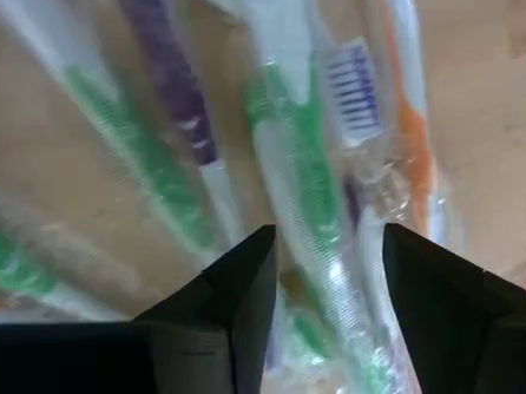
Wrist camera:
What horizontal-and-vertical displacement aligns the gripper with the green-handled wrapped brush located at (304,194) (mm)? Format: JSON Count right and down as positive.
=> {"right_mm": -10, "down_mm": -8}
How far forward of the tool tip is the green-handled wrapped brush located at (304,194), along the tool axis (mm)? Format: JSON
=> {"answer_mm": 19}
